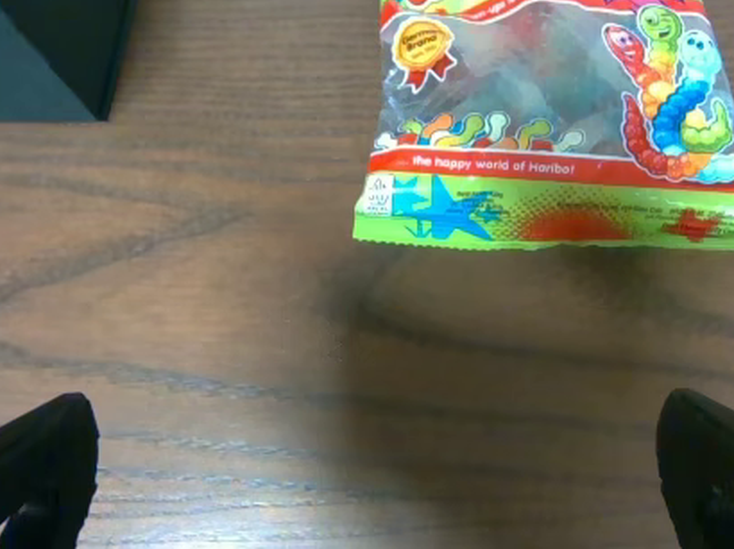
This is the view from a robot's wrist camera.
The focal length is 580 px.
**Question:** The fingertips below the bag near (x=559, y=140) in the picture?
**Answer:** Yes.

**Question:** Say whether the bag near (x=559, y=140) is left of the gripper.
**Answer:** no

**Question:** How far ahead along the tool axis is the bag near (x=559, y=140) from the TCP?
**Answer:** 0.118 m along the approach axis.

